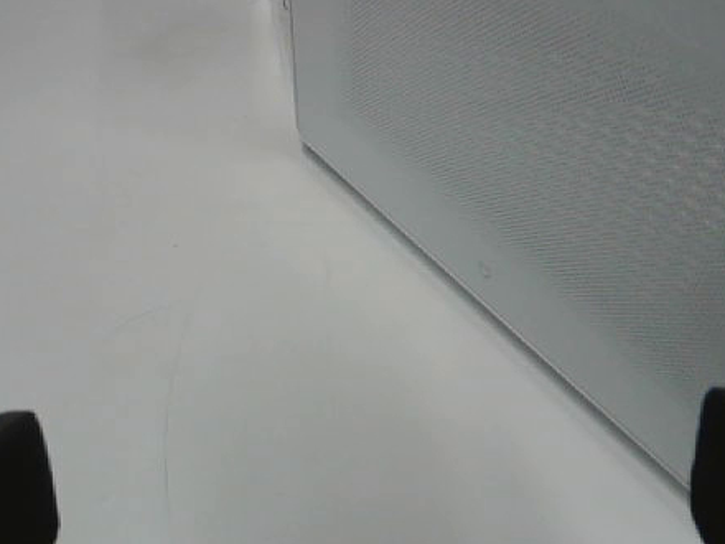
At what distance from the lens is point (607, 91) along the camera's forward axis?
289 mm

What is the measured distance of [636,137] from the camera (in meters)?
0.287

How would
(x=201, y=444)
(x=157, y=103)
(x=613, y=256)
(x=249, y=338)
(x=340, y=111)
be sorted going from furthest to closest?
(x=157, y=103) > (x=340, y=111) > (x=249, y=338) > (x=201, y=444) > (x=613, y=256)

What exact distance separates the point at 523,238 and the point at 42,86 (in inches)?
14.13

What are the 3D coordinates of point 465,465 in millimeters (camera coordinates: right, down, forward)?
(47, 88, 366)

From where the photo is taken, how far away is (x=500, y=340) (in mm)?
412

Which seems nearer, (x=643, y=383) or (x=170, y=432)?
(x=643, y=383)

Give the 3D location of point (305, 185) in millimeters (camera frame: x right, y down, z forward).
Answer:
(-34, -52, 489)

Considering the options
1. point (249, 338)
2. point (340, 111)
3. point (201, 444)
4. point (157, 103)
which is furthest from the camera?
point (157, 103)

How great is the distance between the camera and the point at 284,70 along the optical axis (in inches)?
22.30

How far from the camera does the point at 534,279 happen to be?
376 mm

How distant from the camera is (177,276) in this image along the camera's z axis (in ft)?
1.448

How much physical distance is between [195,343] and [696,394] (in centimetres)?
23.5

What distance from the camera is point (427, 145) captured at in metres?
0.396

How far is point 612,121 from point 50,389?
0.282 metres

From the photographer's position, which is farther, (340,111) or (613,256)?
(340,111)

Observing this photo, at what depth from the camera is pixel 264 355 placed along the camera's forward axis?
0.407 meters

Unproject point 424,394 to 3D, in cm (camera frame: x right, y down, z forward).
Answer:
(3.0, 5.9, 39.1)

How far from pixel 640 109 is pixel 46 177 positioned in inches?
14.02

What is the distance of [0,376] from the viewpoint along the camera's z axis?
399 millimetres

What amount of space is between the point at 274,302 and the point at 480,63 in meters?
0.167

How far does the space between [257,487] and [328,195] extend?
0.188 metres

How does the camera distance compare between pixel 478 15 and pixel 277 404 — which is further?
pixel 277 404
